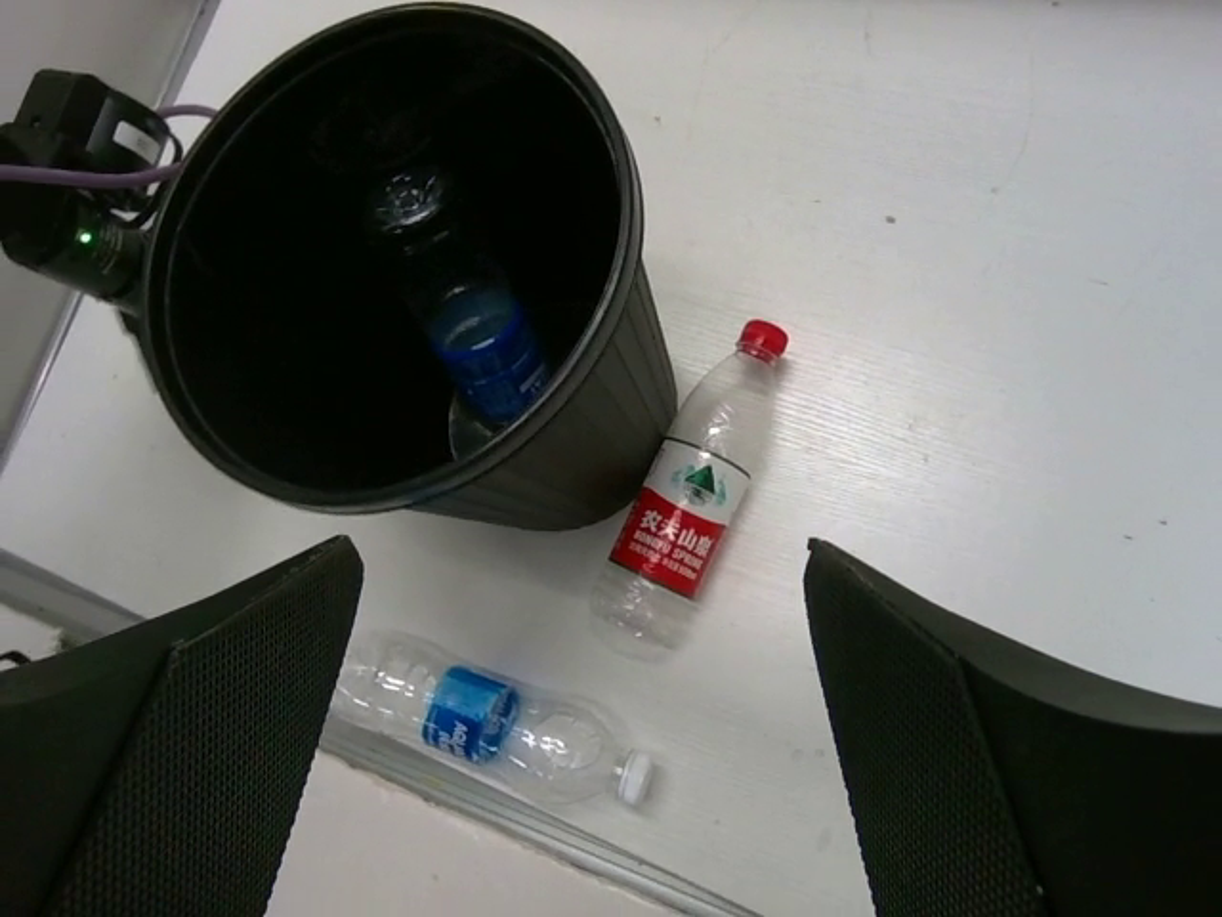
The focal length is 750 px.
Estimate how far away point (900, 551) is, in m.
0.495
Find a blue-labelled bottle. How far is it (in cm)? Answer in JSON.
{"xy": [401, 686], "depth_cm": 55.6}
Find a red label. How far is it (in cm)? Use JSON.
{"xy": [669, 545], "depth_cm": 47.1}
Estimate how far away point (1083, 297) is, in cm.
50.0
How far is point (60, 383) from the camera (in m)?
0.710
